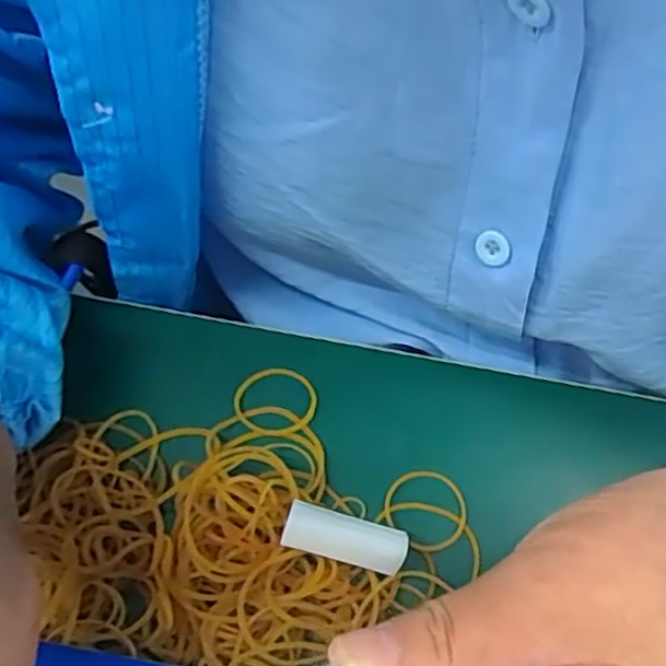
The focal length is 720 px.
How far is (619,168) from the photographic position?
0.20 m

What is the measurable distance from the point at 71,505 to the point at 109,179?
12.4cm

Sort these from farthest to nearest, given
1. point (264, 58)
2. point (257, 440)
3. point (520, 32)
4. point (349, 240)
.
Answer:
1. point (257, 440)
2. point (349, 240)
3. point (264, 58)
4. point (520, 32)

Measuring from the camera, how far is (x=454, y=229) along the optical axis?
0.25m

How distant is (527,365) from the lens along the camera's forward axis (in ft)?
1.02

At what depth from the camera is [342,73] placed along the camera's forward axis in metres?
0.23

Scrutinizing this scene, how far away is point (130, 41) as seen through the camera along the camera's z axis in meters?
0.22

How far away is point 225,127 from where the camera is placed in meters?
0.26

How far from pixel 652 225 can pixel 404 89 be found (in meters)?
0.09

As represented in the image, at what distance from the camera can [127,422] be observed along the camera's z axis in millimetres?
317

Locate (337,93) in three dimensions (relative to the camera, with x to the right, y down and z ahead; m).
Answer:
(0.004, -0.071, 0.230)

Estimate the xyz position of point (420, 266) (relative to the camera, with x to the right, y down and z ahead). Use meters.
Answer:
(0.034, -0.024, 0.267)

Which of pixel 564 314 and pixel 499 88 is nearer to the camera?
pixel 499 88

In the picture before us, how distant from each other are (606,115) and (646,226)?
3.4cm

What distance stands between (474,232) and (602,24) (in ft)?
0.25

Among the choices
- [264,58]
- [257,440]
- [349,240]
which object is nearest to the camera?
[264,58]

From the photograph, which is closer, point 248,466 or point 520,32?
point 520,32

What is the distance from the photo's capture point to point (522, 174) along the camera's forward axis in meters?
0.23

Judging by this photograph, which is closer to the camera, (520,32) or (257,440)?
(520,32)

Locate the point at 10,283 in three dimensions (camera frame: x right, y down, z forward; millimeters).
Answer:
(-108, -15, 280)

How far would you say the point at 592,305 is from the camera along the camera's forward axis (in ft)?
0.79

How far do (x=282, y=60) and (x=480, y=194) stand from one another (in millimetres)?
72

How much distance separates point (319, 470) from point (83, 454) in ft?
0.30
